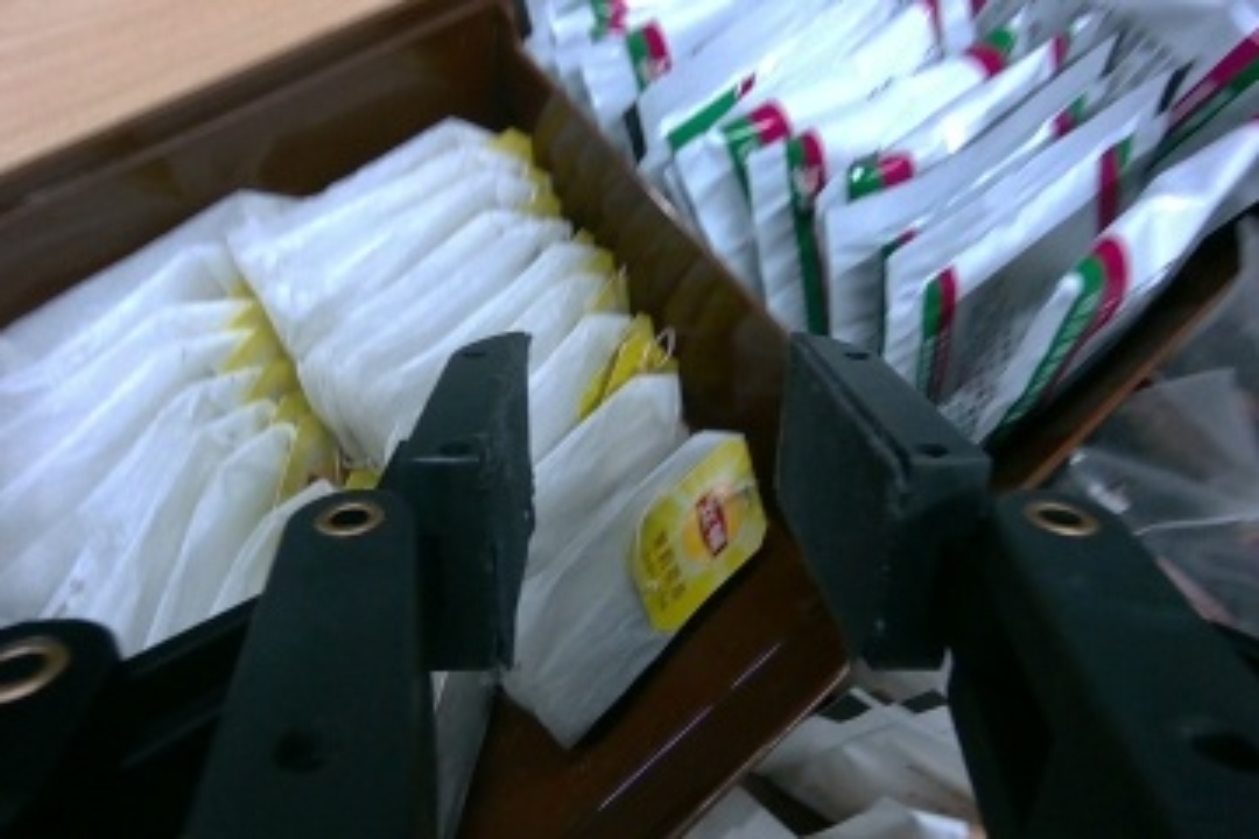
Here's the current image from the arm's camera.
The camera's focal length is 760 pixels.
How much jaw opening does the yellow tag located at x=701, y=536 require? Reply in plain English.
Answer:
About 3.1 cm, judging by the image.
